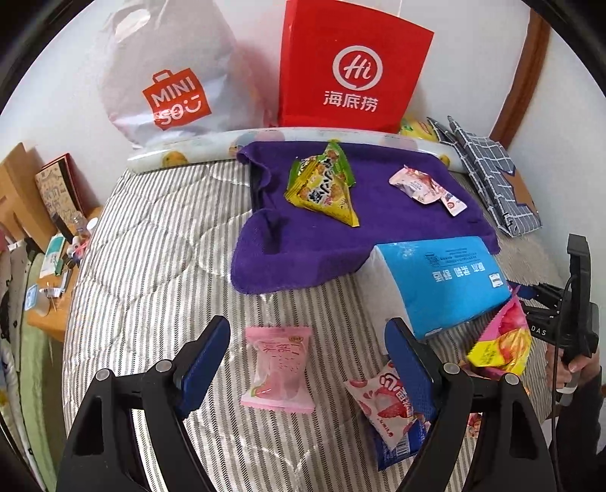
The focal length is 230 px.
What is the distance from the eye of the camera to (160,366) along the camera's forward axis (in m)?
0.066

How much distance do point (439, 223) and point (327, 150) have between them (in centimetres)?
18.9

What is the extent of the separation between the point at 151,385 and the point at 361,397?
0.146 m

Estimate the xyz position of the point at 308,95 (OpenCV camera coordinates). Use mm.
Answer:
(3, -265, 315)

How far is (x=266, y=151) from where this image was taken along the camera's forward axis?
0.304 meters

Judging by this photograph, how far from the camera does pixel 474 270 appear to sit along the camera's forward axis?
18.3 centimetres

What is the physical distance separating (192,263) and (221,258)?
32 mm

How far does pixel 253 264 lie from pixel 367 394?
0.139 m

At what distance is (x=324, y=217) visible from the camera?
272 millimetres

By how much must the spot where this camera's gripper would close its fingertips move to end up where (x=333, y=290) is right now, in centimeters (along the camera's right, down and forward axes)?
(2.7, -0.3, 9.3)

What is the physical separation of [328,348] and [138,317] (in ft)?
0.605

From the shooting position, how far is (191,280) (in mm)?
210

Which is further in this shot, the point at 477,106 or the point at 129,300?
the point at 477,106

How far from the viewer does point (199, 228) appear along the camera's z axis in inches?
9.79

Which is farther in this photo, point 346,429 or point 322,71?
point 322,71

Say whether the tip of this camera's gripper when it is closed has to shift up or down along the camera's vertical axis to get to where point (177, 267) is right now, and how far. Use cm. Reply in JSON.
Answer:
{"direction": "up", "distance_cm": 2.5}

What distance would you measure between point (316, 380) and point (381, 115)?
423 mm

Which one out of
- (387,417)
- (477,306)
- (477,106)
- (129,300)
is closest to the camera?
(387,417)

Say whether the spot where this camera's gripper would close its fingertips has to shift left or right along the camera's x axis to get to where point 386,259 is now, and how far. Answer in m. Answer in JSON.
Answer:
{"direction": "right", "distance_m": 0.065}

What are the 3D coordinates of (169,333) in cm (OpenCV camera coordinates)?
(-12.3, 6.9, 17.6)

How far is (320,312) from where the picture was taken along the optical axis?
8.28 inches

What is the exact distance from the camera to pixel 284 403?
14.4cm

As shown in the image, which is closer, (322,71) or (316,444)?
(316,444)

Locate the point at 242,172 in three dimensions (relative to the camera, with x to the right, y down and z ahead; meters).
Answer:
(-0.093, -0.124, 0.314)

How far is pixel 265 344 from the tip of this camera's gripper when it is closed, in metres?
0.057

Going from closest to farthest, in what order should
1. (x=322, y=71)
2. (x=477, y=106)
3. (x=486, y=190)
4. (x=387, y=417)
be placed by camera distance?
(x=387, y=417)
(x=322, y=71)
(x=486, y=190)
(x=477, y=106)

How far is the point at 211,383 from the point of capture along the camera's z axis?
0.159 meters
